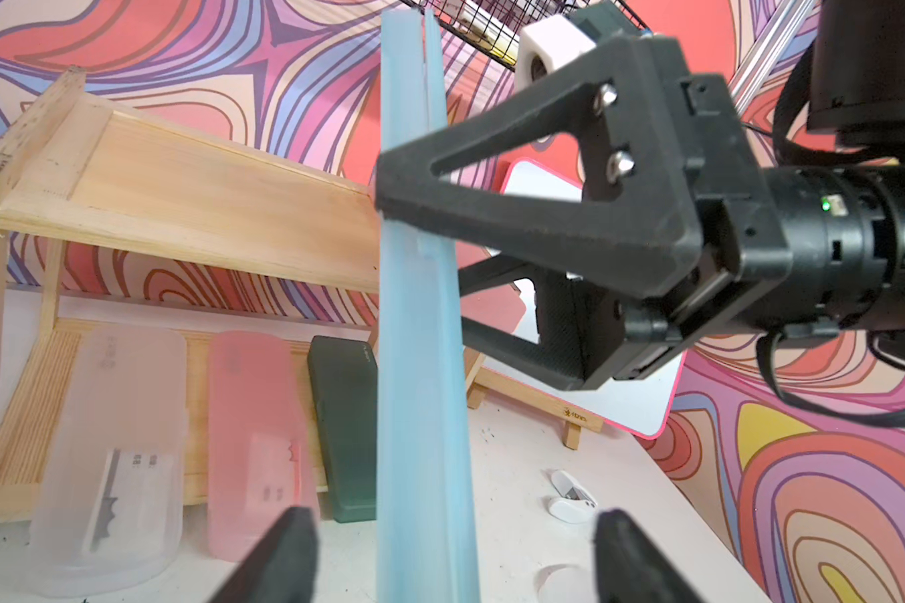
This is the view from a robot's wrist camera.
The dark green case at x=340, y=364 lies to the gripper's left.
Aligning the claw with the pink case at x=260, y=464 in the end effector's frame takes 157 millimetres to the left and 190 millimetres down.
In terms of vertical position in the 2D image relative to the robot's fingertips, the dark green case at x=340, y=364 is further up.
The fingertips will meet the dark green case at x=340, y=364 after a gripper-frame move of 128 millimetres to the left, 200 millimetres down and 325 millimetres forward.
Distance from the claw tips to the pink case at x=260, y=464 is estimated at 311 millimetres.
